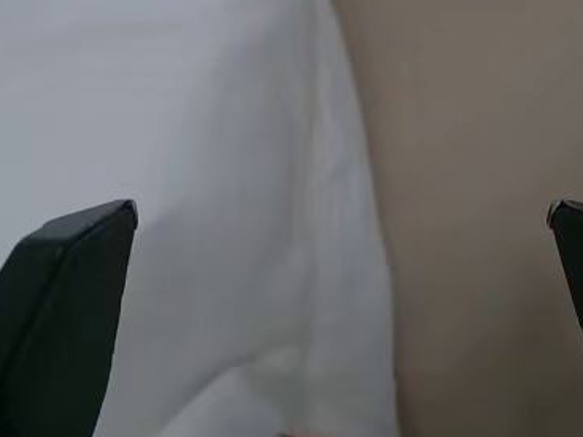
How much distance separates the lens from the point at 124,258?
0.10 metres

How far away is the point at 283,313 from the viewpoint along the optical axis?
130mm

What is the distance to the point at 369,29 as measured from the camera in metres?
0.15

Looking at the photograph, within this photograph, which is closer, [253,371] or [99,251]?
[99,251]

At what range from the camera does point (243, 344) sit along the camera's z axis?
0.13 metres

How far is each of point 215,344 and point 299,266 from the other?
0.02 m

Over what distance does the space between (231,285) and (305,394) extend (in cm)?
2.7

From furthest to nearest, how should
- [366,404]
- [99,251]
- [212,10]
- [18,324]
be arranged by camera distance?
[212,10]
[366,404]
[99,251]
[18,324]

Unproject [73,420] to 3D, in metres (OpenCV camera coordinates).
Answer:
(-0.026, 0.024, 0.075)

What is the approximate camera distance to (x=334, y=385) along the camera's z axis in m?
0.12

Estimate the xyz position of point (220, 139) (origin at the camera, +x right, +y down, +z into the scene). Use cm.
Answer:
(-1.7, -1.9, 14.7)

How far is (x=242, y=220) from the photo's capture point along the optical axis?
0.14 m

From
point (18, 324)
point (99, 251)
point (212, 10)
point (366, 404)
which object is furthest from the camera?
point (212, 10)

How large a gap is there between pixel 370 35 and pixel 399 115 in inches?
0.96

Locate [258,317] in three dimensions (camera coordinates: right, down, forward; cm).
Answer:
(-0.7, 2.0, 12.9)

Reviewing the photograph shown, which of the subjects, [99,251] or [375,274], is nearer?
[99,251]

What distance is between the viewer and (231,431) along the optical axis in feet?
0.39

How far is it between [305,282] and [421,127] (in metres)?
0.04

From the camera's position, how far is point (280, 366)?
12.8 cm

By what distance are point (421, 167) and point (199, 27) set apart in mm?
71

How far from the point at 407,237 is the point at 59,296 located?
0.08 meters

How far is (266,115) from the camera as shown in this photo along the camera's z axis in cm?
14.9

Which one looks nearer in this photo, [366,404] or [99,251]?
[99,251]
